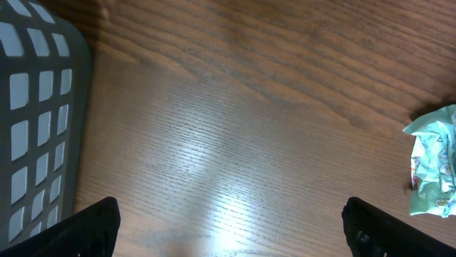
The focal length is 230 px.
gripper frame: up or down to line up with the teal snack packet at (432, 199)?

Down

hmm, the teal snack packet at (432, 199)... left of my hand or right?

Right

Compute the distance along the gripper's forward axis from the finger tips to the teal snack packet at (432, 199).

108 mm

